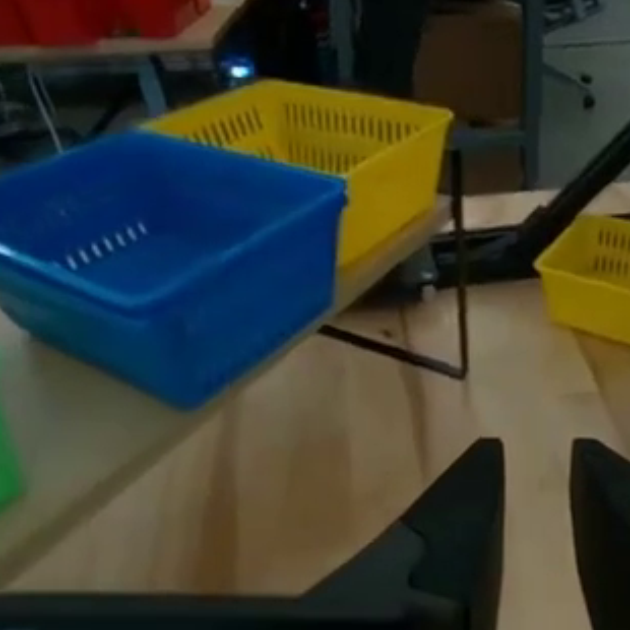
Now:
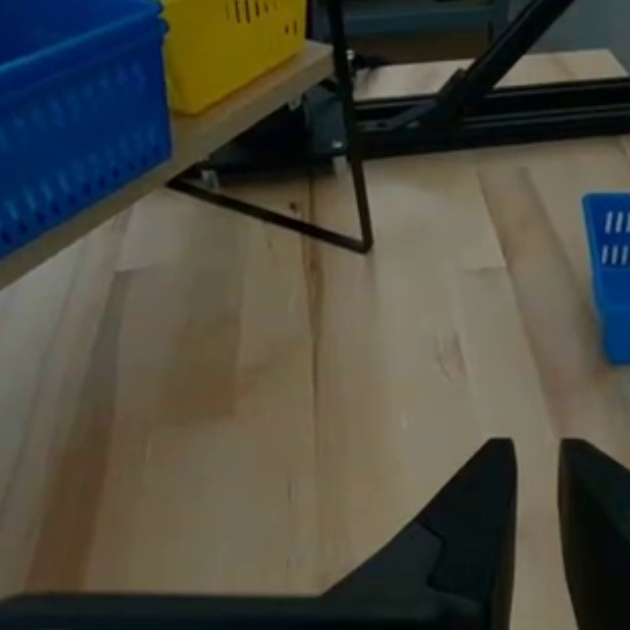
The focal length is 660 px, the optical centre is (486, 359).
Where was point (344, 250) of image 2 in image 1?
[442, 377]
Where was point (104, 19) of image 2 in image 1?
[289, 193]
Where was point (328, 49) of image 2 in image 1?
[448, 199]
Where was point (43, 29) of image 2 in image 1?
[227, 199]
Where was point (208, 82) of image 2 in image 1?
[358, 238]
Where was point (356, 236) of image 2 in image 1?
[454, 363]
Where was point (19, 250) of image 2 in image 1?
[210, 398]
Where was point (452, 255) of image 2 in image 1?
[545, 380]
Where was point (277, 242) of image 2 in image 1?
[375, 368]
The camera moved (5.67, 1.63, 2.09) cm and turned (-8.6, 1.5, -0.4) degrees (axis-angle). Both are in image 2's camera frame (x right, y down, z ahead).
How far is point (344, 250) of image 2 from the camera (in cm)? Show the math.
Same point in image 1: (442, 377)
Lens distortion: small
Without the rotation = (442, 377) rotated by (8.6, -1.5, 0.4) degrees = (424, 277)
Disparity in x = 424 − 344 = 80 px
Pixels from centre = 424 − 486 = -62 px
Depth = (focal length × move right − pixels from centre × move ahead) ÷ disparity = (660 × 5.67 − (-62) × 2.09) ÷ 80 = (3742.2 − (-129.58)) ÷ 80 = 3871.78 ÷ 80 = 48.4 cm
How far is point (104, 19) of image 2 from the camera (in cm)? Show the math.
Same point in image 1: (289, 193)
Lens distortion: small
Without the rotation = (289, 193) rotated by (8.6, -1.5, 0.4) degrees = (261, 79)
Disparity in x = 261 − 104 = 157 px
Pixels from centre = 261 − 486 = -225 px
Depth = (focal length × move right − pixels from centre × move ahead) ÷ disparity = (660 × 5.67 − (-225) × 2.09) ÷ 157 = (3742.2 − (-470.25)) ÷ 157 = 4212.45 ÷ 157 = 26.8 cm
